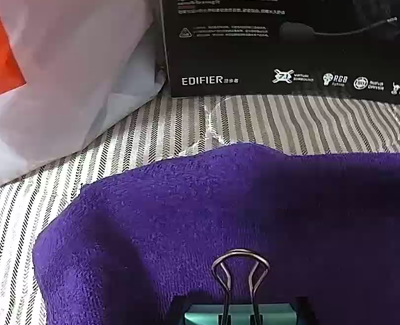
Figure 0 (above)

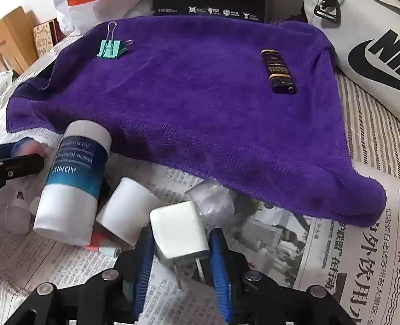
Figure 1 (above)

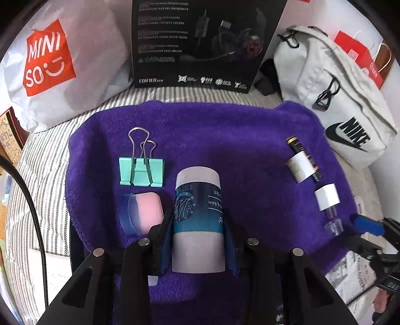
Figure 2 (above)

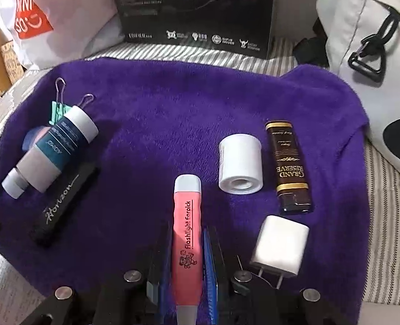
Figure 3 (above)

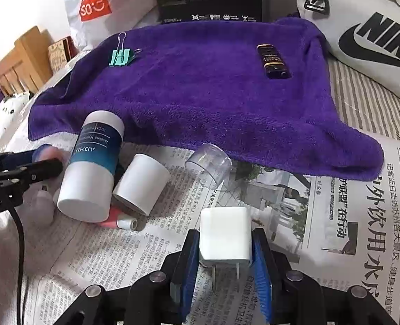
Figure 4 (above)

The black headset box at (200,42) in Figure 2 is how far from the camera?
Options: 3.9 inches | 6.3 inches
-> 6.3 inches
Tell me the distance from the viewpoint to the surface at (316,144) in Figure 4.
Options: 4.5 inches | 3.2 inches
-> 4.5 inches
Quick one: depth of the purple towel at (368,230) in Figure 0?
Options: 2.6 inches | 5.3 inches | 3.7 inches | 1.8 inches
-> 5.3 inches
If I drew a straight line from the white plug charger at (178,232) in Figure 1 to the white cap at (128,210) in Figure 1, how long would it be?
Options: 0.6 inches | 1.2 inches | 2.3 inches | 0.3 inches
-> 1.2 inches
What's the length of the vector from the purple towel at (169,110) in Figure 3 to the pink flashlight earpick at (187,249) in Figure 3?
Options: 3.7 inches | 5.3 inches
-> 5.3 inches
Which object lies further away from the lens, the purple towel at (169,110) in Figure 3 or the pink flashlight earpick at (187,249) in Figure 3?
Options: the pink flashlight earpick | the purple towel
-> the purple towel
